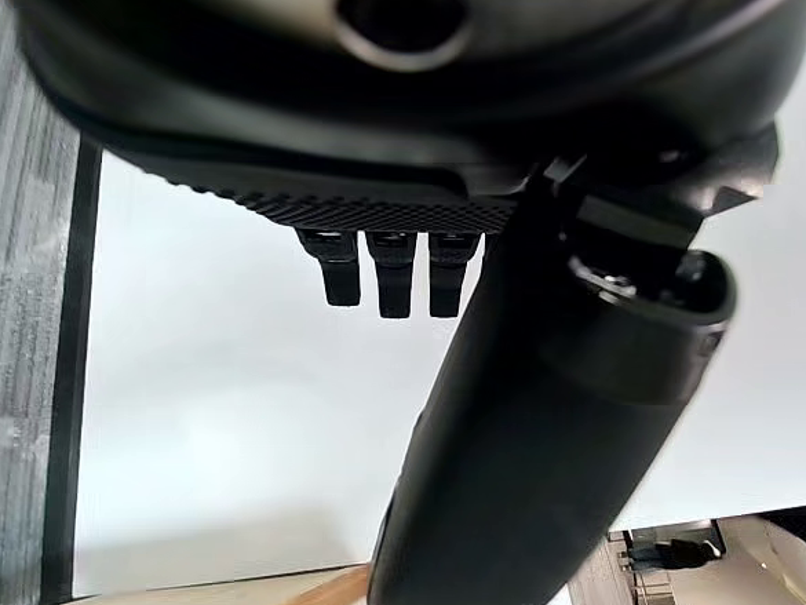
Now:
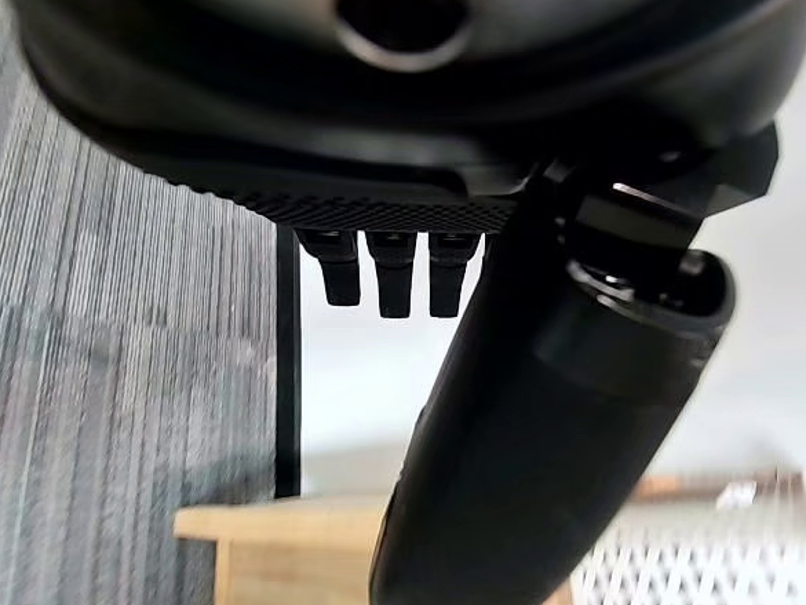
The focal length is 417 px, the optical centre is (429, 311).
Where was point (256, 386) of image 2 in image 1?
[19, 472]
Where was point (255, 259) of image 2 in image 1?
[29, 321]
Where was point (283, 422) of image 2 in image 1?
[54, 512]
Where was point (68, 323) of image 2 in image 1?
out of view
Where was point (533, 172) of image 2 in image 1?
on the gripper
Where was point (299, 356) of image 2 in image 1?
[84, 431]
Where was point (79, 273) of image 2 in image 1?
out of view
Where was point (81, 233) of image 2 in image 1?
out of view
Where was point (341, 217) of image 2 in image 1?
on the gripper
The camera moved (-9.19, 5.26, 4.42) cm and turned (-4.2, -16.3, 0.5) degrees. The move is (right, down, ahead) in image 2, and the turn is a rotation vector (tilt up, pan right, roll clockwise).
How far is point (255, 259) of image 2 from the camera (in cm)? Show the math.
In image 1: (29, 321)
Lens distortion: small
With the camera's turn undone = (29, 321) rotated by (4.2, 16.3, -0.5) degrees = (212, 294)
Disparity in x = 212 - 255 = -43 px
Pixels from centre = 212 - 429 = -217 px
Depth = (focal length * move right - pixels from centre * move ahead) / disparity = (417 * (-9.19) - (-217) * 4.42) / (-43) = (-3832.23 - (-959.14)) / (-43) = -2873.09 / (-43) = 66.8 cm
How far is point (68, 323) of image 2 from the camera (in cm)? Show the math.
In image 1: out of view, so can't triangulate
Depth by eye: about 45.9 cm
